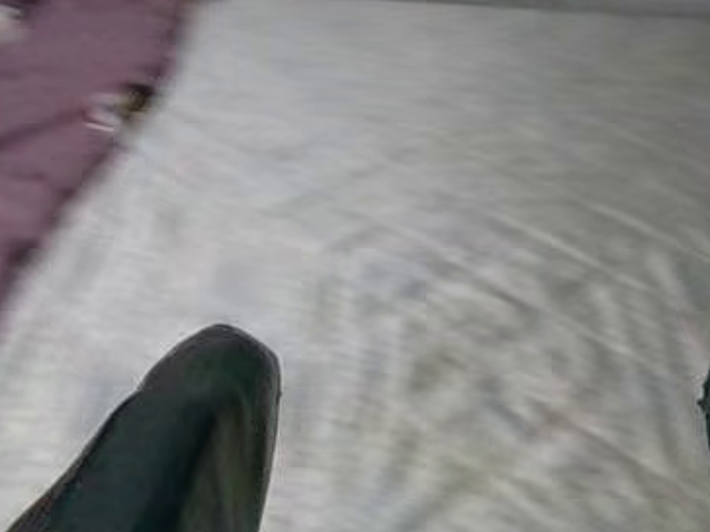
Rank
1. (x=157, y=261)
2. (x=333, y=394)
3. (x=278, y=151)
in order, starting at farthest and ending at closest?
(x=278, y=151) > (x=157, y=261) > (x=333, y=394)

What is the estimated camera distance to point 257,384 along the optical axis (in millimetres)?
89

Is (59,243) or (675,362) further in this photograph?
(59,243)

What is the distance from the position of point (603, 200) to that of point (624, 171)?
81 millimetres

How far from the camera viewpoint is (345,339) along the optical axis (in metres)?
0.672

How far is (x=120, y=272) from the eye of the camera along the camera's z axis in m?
0.750

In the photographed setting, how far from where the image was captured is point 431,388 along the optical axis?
62.1 centimetres

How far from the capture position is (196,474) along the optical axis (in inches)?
2.73

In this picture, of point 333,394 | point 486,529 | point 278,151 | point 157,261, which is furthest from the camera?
point 278,151

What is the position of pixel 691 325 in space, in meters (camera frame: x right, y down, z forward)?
(0.300, 0.053, 0.687)

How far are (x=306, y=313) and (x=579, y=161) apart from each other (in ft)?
1.391

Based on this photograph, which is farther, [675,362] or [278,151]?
[278,151]

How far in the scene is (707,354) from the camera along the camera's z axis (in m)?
0.654

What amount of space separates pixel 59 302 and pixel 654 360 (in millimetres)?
511

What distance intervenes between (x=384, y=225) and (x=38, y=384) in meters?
0.355

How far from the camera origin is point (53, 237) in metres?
0.799

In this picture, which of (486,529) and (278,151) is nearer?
(486,529)

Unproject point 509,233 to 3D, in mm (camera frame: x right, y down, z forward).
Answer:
(158, -32, 807)

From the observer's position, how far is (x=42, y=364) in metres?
0.650

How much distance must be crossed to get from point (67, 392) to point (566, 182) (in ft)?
1.855

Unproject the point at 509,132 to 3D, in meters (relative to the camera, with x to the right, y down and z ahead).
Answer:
(0.194, -0.165, 0.999)

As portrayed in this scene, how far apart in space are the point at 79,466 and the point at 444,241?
736 mm

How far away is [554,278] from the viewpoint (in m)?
0.742
